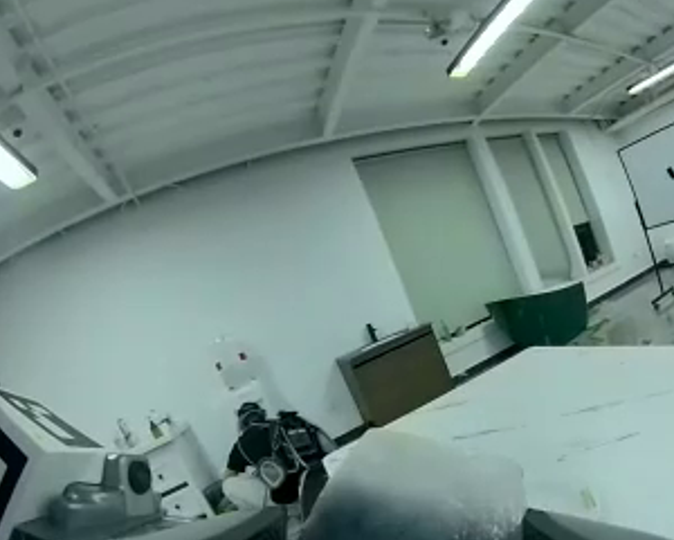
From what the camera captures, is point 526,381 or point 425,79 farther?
point 425,79

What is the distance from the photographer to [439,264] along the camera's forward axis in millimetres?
3538

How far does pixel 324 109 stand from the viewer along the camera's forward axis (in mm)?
2969

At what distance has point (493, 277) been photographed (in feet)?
11.957

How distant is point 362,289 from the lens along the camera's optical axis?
3.178m

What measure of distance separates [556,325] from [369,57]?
2.880 m

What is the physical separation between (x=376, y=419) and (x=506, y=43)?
360.8 cm

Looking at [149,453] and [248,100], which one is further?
[248,100]

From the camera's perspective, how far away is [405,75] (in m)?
2.992

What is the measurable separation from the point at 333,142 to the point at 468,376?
8.968 ft

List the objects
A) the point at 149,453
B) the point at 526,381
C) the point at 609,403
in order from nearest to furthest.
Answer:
the point at 609,403, the point at 526,381, the point at 149,453

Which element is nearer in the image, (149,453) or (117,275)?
(149,453)

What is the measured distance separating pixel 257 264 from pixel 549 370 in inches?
105.12

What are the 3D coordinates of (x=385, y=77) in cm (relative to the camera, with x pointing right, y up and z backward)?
(37.1, 173.9, -296.3)

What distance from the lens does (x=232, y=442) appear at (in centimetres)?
266.4

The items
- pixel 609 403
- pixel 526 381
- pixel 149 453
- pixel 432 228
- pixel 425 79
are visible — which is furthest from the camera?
pixel 432 228

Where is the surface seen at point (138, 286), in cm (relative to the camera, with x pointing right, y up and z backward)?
(-169.4, -8.7, -281.8)

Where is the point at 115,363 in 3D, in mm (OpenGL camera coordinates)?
(-1890, -691, -2643)

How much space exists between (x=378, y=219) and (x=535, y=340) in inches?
78.81

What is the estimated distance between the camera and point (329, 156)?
3.424m

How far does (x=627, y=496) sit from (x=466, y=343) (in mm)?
3235

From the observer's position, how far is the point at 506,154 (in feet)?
13.502

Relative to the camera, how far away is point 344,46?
2292 mm
